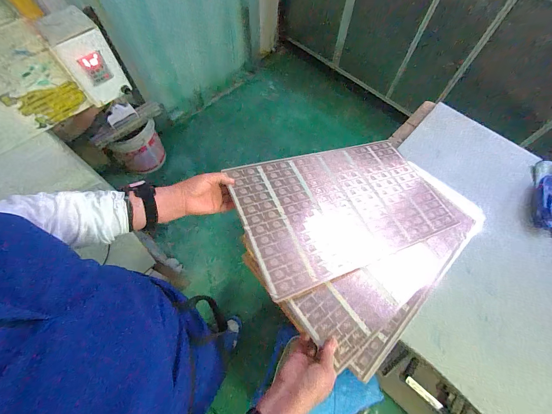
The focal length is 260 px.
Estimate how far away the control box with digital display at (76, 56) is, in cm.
76.3
